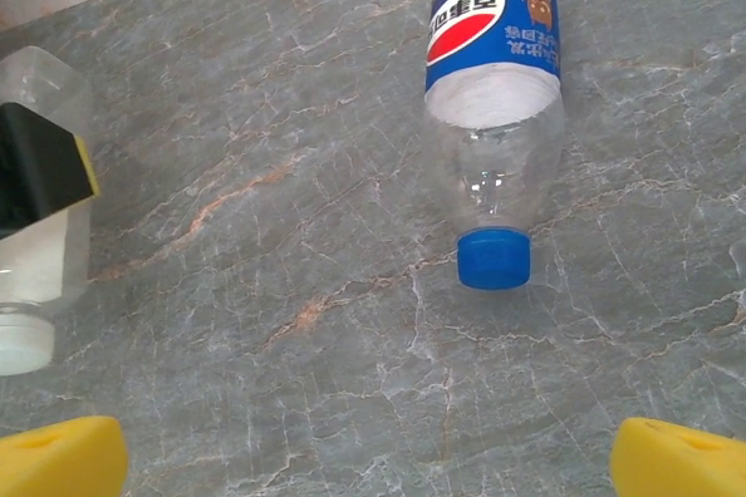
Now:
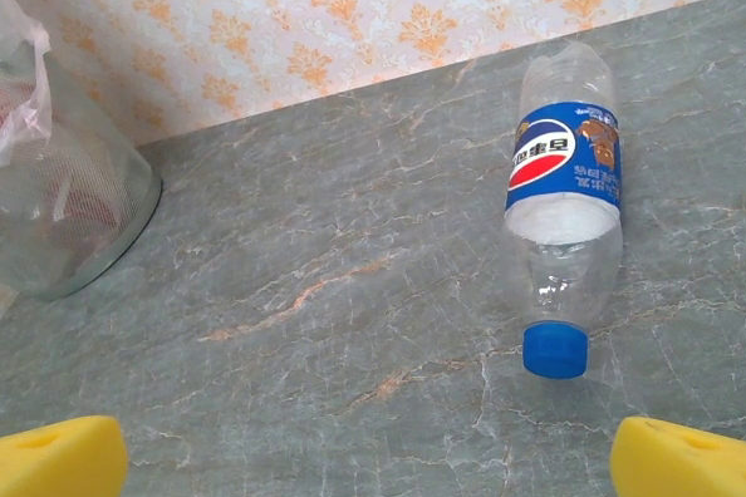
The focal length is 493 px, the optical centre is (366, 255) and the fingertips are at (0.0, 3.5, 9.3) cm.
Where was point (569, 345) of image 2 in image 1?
[509, 253]
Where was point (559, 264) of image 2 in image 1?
[492, 151]
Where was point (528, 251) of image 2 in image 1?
[455, 140]
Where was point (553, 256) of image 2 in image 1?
[484, 143]
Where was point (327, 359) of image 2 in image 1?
[236, 290]
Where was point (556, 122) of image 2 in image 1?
out of view
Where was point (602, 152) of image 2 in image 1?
[537, 6]
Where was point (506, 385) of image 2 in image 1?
[441, 300]
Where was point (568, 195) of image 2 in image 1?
[499, 66]
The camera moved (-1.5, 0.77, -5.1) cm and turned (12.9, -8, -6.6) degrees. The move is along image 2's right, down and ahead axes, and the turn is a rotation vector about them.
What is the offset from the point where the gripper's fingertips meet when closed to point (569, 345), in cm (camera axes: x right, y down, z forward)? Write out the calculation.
In image 1: (509, 253)
Lens distortion: small
Without the rotation = (509, 253) rotated by (-12.9, 8, 6.6) degrees = (586, 391)
Disparity in y = 391 - 345 = 46 px
Pixels from centre = 391 - 255 = 136 px
Depth = (focal length · move down - pixels from centre · move ahead) / disparity = (493 · 0.77 - 136 · (-5.1)) / 46 = (379.61 - (-693.6)) / 46 = 1073.21 / 46 = 23.3 cm
Right of the camera = (x - centre x) · depth / focal length = (569 - 366) · 23.3 / 493 = 9.6 cm
Down from the camera = (y - centre y) · depth / focal length = (345 - 255) · 23.3 / 493 = 4.3 cm
Offset = (right, down, depth) - fingertips = (9.6, 4.3, 23.3) - (0.0, 3.5, 9.3) = (9.6, 0.8, 14.0) cm
Between the fingers? no
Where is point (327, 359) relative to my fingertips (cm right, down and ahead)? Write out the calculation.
In image 1: (236, 290)
Lens distortion: small
Without the rotation = (236, 290) rotated by (-12.9, 8, 6.6) degrees = (294, 391)
Disparity in x = 294 - 327 = -33 px
Pixels from centre = 294 - 366 = -72 px
Depth = (focal length · move right - pixels from centre · move ahead) / disparity = (493 · (-1.5) - (-72) · (-5.1)) / (-33) = (-739.5 - 367.2) / (-33) = -1106.7 / (-33) = 33.5 cm
Right of the camera = (x - centre x) · depth / focal length = (327 - 366) · 33.5 / 493 = -2.7 cm
Down from the camera = (y - centre y) · depth / focal length = (359 - 255) · 33.5 / 493 = 7.1 cm
Offset = (right, down, depth) - fingertips = (-2.7, 7.1, 33.5) - (0.0, 3.5, 9.3) = (-2.7, 3.6, 24.2) cm
Between the fingers? no
